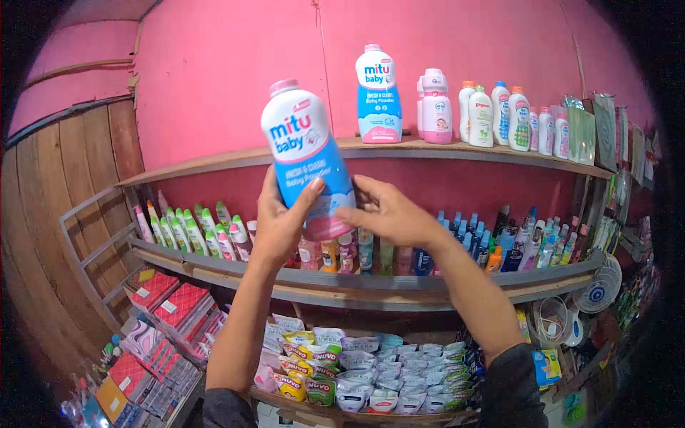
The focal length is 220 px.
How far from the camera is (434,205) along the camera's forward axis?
643 mm

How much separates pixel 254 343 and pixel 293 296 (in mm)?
293

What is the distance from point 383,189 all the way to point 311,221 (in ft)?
0.343

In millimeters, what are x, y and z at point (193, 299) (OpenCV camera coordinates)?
(-596, 366, 739)

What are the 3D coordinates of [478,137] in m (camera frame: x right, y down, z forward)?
(0.306, -0.160, 0.368)

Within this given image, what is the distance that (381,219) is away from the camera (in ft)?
0.828

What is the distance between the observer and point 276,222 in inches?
9.83

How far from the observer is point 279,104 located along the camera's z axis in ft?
0.765

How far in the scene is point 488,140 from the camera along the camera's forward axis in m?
0.366

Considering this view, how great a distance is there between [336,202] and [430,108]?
29.3cm

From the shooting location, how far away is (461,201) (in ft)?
2.014

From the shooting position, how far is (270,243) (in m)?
0.244

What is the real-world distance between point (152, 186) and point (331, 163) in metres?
1.160

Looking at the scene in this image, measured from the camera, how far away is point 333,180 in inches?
10.81

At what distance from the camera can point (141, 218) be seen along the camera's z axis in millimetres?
797

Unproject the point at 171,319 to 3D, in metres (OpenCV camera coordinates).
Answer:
(-0.654, 0.431, 0.625)
